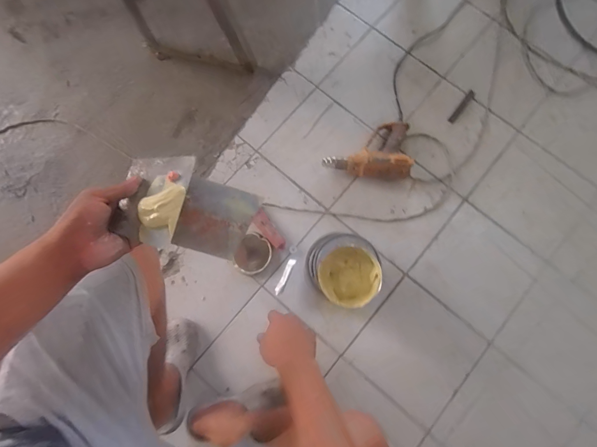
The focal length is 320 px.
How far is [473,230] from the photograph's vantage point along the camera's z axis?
983 mm

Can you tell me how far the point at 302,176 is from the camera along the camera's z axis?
101.7 cm

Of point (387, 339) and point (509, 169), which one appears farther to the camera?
point (509, 169)

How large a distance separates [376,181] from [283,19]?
687 mm

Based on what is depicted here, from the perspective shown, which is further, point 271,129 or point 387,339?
point 271,129

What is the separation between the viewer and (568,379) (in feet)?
2.90

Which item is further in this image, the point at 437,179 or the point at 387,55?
the point at 387,55

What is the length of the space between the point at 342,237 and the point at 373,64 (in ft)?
2.30

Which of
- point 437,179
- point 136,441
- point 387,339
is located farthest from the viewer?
point 437,179

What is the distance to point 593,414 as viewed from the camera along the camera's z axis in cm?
84.0

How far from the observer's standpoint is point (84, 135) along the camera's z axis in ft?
3.50

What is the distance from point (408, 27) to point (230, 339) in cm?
124.7

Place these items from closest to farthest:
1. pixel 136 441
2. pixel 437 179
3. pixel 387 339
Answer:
pixel 136 441 < pixel 387 339 < pixel 437 179

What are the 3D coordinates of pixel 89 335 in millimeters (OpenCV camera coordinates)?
(-305, 163, 466)

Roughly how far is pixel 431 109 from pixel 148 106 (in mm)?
955

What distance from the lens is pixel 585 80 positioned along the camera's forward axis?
3.718 feet

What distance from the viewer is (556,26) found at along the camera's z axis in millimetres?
1238

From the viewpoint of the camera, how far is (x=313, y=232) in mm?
989

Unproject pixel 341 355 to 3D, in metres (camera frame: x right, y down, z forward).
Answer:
(0.122, 0.377, 0.915)

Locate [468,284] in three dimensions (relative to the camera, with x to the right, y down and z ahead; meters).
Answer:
(0.513, 0.182, 0.962)

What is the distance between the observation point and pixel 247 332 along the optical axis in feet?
3.39

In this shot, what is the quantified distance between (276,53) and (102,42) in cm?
62.8
